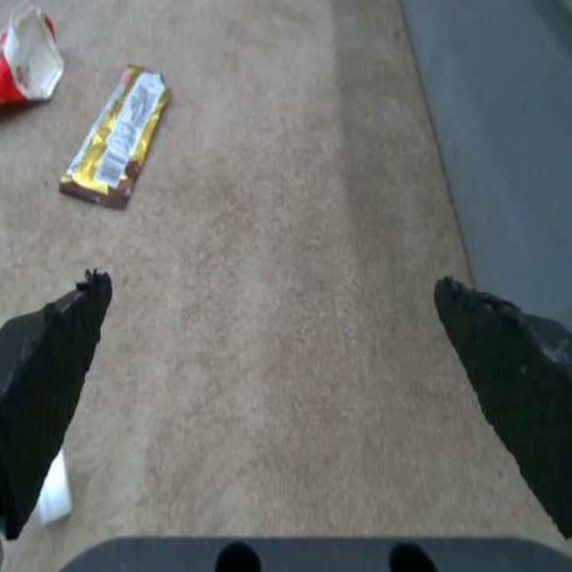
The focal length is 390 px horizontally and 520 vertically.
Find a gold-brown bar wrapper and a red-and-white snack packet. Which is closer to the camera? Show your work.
Gold-brown bar wrapper: pixel (106, 168), depth ≈ 41.6 cm
Red-and-white snack packet: pixel (24, 68), depth ≈ 45.9 cm
Compare the depths: 41.6 < 45.9
Closer: gold-brown bar wrapper
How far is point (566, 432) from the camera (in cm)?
7.7
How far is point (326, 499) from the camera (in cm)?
27.3
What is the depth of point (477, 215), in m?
0.376
